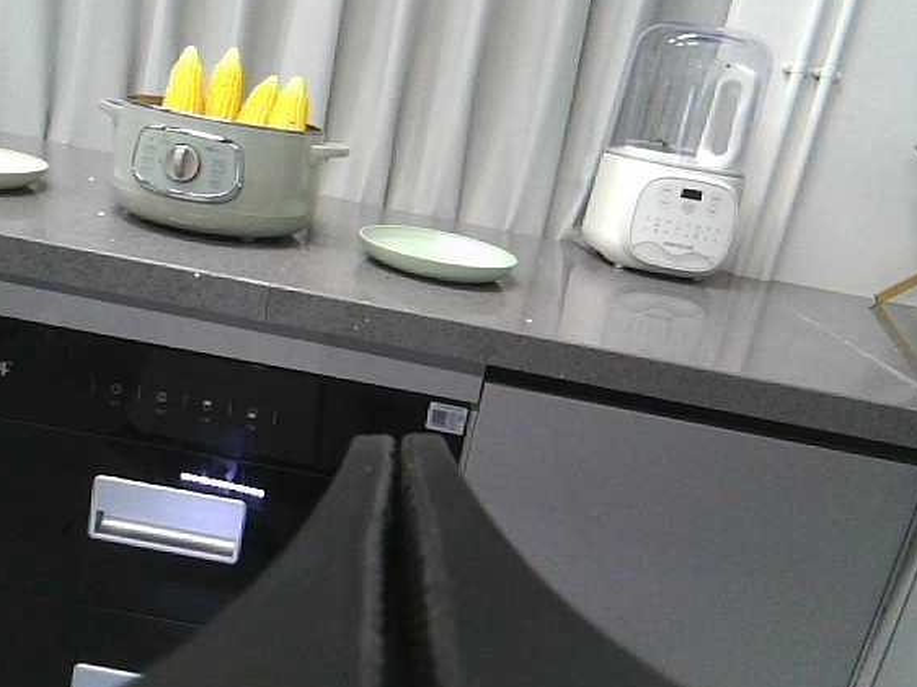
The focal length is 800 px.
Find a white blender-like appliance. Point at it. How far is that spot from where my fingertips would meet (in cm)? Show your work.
Where the fingertips would meet: pixel (402, 495), depth ≈ 12.0 cm
White blender-like appliance: pixel (660, 214), depth ≈ 118.1 cm
Forward = object depth - fingertip depth = 118.1 - 12.0 = 106.1 cm
Right of the fingertips ≈ 37.7 cm
Down from the fingertips ≈ -14.7 cm
Total distance = √(forward² + right² + down²) = √(106.1² + 37.7² + (-14.7)²) = 113.6 cm
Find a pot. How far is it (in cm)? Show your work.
Pixel: (193, 172)
Opposite edges: (115, 152), (315, 191)
Apparent size = √((315 - 115)² + (191 - 152)²) = 204 px
Physical size ≈ 23.0 cm
Distance from the camera = focal length × physical size / apparent size = 800 × 23.0 / 204 = 90.2 cm
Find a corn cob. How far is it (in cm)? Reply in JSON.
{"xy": [229, 75], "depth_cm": 104.8}
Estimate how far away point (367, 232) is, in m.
1.020
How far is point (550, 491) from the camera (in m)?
0.839
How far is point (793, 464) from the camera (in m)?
0.815
